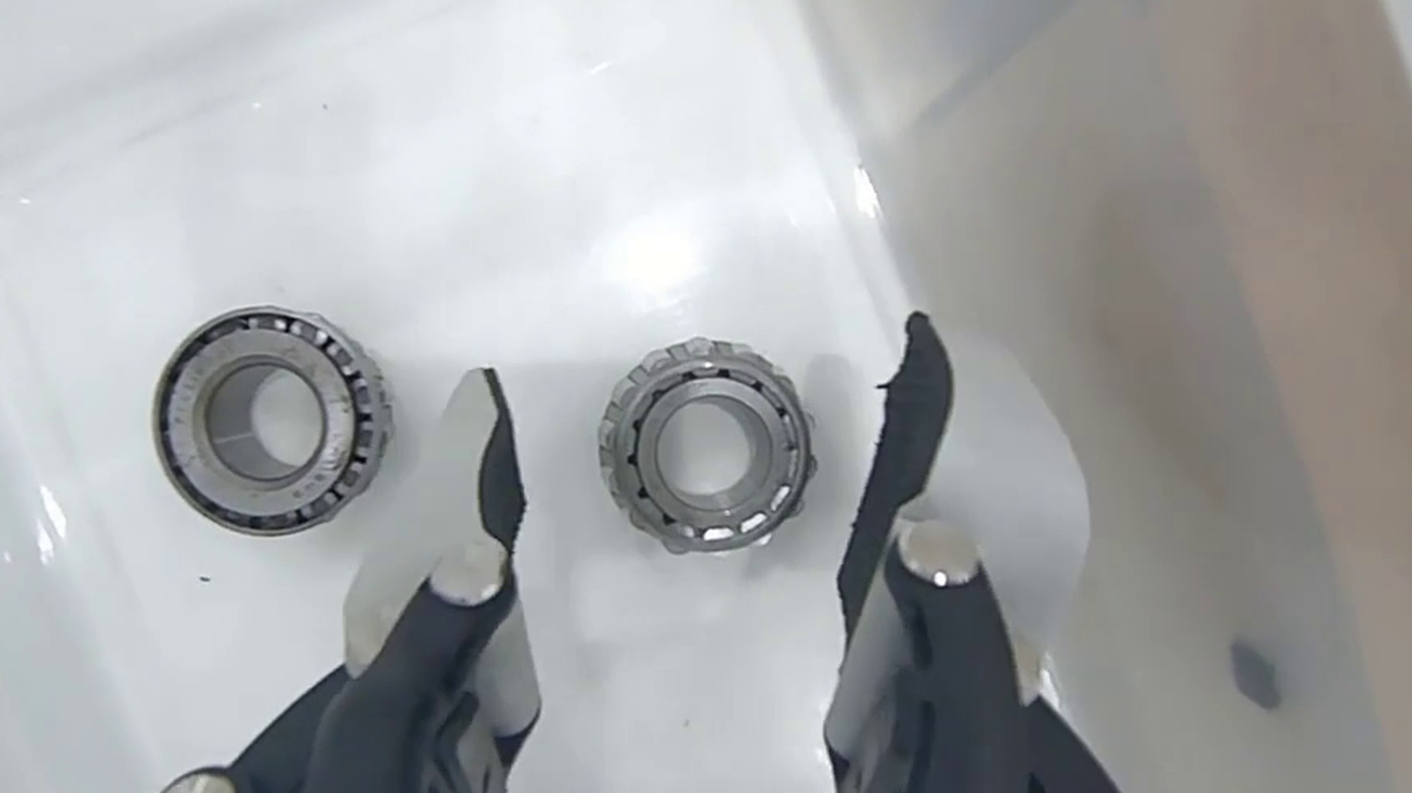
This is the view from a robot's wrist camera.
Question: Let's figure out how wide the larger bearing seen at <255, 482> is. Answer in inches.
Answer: Close to 1.5 inches.

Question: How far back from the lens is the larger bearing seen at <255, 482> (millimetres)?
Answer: Roughly 129 millimetres from the viewpoint.

